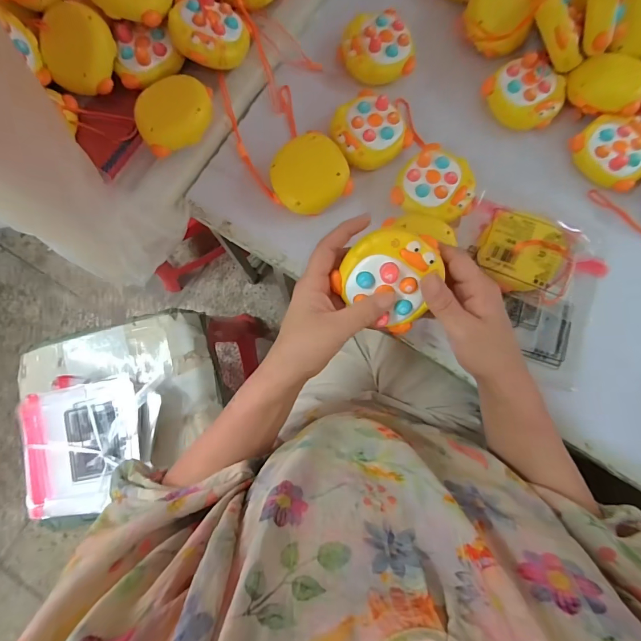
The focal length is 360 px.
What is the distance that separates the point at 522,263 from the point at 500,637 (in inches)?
12.70

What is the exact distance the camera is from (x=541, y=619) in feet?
0.665

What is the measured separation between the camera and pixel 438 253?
29.5cm

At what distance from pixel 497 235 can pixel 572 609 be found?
324 millimetres

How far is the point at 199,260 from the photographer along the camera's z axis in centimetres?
115.6

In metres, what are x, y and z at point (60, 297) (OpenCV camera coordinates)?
(-0.846, -0.075, 1.172)

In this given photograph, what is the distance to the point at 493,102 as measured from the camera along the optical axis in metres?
0.440

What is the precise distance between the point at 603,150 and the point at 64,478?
2.752ft

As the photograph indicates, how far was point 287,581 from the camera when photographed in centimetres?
21.5

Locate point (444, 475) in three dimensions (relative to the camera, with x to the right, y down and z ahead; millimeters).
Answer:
(104, 130, 301)

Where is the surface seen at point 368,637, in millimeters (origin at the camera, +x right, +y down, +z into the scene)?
(26, 171, 194)

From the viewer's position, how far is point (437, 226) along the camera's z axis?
1.283 ft

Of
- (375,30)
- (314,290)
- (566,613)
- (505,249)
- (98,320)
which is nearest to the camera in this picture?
(566,613)

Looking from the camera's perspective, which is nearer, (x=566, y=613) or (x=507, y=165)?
(x=566, y=613)

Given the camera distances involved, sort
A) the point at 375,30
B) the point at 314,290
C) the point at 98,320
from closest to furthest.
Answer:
1. the point at 314,290
2. the point at 375,30
3. the point at 98,320

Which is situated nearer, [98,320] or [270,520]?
[270,520]

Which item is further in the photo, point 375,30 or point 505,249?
point 375,30

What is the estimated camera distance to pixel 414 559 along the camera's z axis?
0.241m

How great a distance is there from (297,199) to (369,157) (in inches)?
3.92

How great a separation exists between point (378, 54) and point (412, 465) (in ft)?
1.500

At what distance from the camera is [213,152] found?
17.25 inches

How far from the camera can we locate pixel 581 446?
0.395m

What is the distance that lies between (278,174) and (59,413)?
0.470 metres
